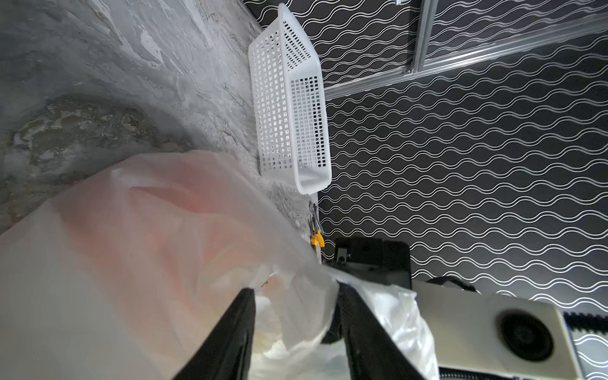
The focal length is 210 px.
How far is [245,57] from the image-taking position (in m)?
0.45

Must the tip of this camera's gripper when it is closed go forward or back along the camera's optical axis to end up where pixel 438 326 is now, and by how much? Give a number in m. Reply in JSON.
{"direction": "forward", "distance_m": 0.048}

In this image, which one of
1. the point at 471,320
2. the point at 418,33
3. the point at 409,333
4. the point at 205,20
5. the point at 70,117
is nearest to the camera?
the point at 409,333

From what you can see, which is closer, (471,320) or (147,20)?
(471,320)

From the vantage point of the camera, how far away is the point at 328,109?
0.92m

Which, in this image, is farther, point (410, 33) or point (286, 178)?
point (410, 33)

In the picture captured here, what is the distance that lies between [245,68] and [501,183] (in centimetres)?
78.7

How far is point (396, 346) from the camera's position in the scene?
63 mm

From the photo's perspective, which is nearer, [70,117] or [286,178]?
[70,117]

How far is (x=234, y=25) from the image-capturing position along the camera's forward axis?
42.2cm

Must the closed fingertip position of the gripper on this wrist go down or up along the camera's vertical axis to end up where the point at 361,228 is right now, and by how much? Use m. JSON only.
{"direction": "down", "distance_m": 0.118}

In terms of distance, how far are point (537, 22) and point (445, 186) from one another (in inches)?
19.95

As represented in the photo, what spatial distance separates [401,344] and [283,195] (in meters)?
0.47

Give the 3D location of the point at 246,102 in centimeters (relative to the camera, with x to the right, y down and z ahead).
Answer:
(-10.9, -15.0, 44.1)

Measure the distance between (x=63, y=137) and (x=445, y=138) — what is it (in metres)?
0.89

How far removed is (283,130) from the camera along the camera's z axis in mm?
407

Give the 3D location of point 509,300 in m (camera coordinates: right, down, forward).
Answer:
(0.124, 0.066, 0.125)

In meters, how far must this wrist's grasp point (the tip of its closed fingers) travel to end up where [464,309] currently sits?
0.12

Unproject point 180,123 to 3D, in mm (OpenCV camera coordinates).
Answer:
(-164, -72, 292)

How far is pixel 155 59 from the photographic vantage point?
267 mm

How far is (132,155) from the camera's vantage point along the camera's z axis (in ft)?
0.76

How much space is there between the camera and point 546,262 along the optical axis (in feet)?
1.91

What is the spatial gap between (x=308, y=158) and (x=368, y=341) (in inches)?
22.72

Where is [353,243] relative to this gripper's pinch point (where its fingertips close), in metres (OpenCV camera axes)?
(0.050, 0.004, 0.099)

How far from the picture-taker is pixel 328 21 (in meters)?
0.58

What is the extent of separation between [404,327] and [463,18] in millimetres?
812

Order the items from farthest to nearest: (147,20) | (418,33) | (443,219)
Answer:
(443,219), (418,33), (147,20)
